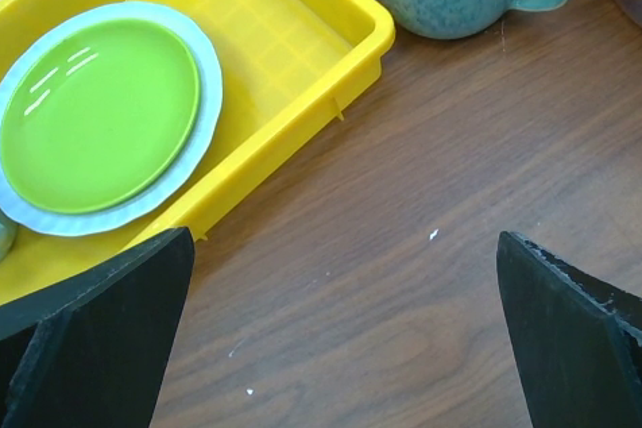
Quick one: lateral offset from the jaws to the shallow yellow tray at pixel x=301, y=38? A rough figure will do. -> 4 cm to the left
I want to know how far the shallow yellow tray at pixel x=301, y=38 is from the camera. A rough figure will do. -> approx. 41 cm
Could you work out how far sideways the hand has to go to line up with the lime-green plate at pixel x=100, y=115? A rough figure will do. -> 18 cm to the left
